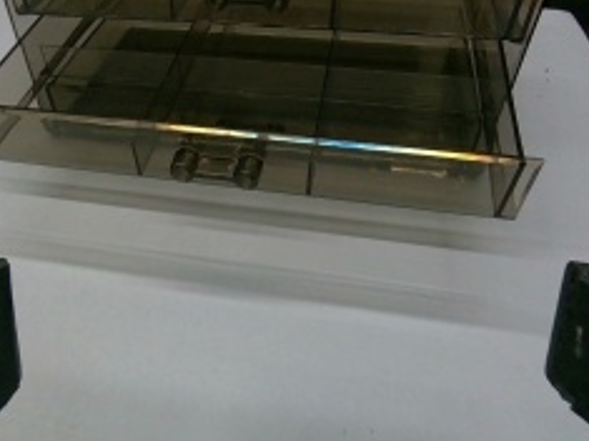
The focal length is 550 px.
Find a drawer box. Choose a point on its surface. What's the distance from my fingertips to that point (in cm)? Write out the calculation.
Where the fingertips would meet: pixel (275, 274), depth ≈ 11.2 cm
Drawer box: pixel (266, 18), depth ≈ 23.4 cm
Ahead = object depth − fingertip depth = 23.4 − 11.2 = 12.2 cm
Right of the fingertips ≈ 0.6 cm
Down from the fingertips ≈ -10.3 cm
Straight-line distance = √(ahead² + right² + down²) = √(12.2² + 0.6² + (-10.3)²) = 16.0 cm
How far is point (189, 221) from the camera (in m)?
0.260
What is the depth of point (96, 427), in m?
0.190
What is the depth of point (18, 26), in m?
0.267
